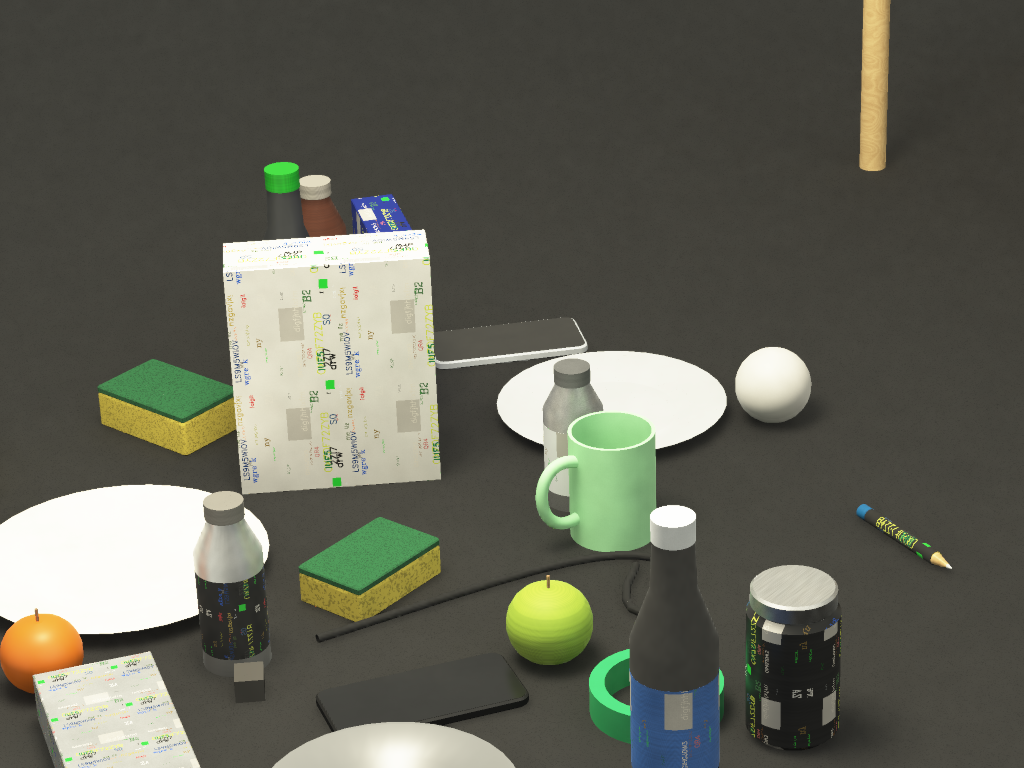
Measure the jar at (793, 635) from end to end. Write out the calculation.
Actual size: about 13.1 cm
Endpoints: (792, 750), (794, 565)
Apparent size = sqrt((794 - 792)^2 + (750 - 565)^2) = 185 px
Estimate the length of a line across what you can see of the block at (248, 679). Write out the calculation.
Actual size: about 3.0 cm
Endpoints: (247, 662), (250, 701)
Apparent size = sqrt((250 - 247)^2 + (701 - 662)^2) = 39 px
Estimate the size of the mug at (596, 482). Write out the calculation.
Actual size: about 11.3 cm
Endpoints: (596, 412), (596, 550)
Apparent size = 550 - 412 = 138 px
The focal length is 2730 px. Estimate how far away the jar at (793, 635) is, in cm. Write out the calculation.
Depth = focal length * actual size / apparent size = 2730 * 13.1 / 185 = 193.3 cm
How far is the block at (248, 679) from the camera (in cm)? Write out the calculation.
Depth = focal length * actual size / apparent size = 2730 * 3.0 / 39 = 210.0 cm
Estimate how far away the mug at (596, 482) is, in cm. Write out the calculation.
Depth = focal length * actual size / apparent size = 2730 * 11.3 / 138 = 223.5 cm
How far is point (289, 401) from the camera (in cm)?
228.5
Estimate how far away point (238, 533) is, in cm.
202.1
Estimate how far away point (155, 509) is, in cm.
228.0
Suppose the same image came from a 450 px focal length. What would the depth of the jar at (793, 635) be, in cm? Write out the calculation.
Depth = focal length * actual size / apparent size = 450 * 13.1 / 185 = 31.9 cm
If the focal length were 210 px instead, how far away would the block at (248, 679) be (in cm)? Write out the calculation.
Depth = focal length * actual size / apparent size = 210 * 3.0 / 39 = 16.2 cm
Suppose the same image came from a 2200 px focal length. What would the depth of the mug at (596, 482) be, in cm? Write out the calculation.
Depth = focal length * actual size / apparent size = 2200 * 11.3 / 138 = 180.1 cm
